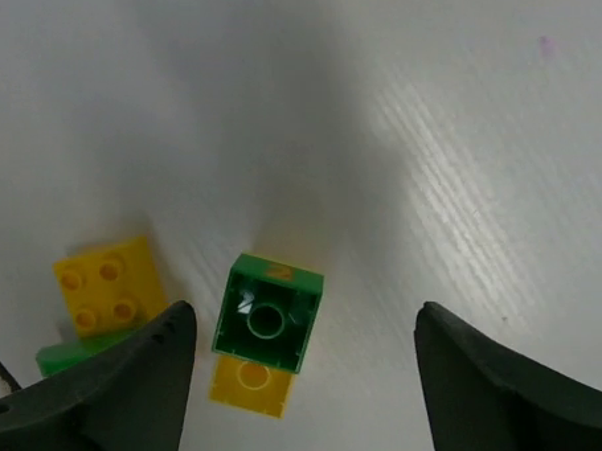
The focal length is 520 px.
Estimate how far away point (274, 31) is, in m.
0.190
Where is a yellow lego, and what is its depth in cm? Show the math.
Position in the image: (110, 285)
Opposite edges: (66, 302), (156, 274)
Size in the image = sqrt((156 - 66)**2 + (302 - 274)**2) = 94 px
Physical size ~ 3.5 cm
Depth = focal length * physical size / size in the image = 520 * 3.5 / 94 = 19.4 cm
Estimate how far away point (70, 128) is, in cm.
20.2
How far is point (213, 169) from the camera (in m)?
0.203
